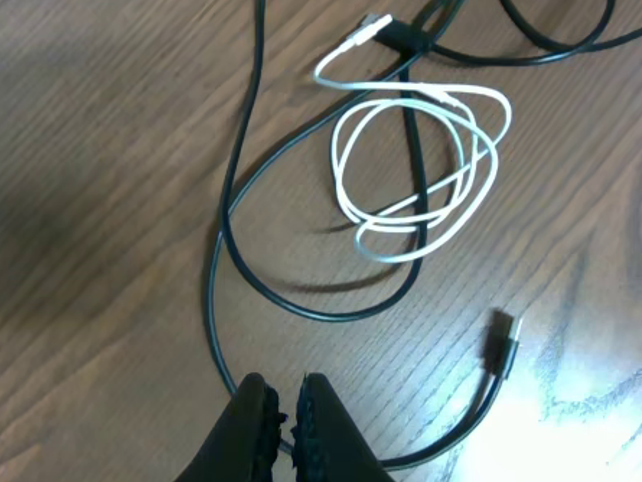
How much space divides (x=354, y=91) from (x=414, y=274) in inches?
4.61

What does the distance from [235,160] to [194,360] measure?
0.387 ft

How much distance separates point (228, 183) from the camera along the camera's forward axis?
0.28 m

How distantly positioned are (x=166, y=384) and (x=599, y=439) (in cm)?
24.2

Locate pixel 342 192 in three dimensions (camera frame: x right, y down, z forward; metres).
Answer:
(0.012, -0.028, 0.277)

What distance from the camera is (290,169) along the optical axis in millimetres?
279

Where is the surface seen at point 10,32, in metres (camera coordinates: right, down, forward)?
(-0.197, -0.132, 0.280)

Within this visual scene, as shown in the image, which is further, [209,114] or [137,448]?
[209,114]

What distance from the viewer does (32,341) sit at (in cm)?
25.5

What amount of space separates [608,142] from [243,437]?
0.31 metres

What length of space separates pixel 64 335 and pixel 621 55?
37.7 cm

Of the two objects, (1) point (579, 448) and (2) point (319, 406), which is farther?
(1) point (579, 448)

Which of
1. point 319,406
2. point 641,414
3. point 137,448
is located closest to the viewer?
point 319,406

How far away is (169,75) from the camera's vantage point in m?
0.28

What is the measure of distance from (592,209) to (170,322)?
25.6 cm

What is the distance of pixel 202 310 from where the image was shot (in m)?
0.26

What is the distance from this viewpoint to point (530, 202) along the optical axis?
286mm

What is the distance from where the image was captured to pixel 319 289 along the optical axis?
270 mm

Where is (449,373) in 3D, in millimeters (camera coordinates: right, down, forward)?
(71, 74, 269)

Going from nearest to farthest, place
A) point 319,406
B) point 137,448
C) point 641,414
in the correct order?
point 319,406 → point 137,448 → point 641,414

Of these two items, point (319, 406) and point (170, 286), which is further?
point (170, 286)

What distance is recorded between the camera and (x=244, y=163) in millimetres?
278

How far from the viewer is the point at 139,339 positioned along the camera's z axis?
259 millimetres
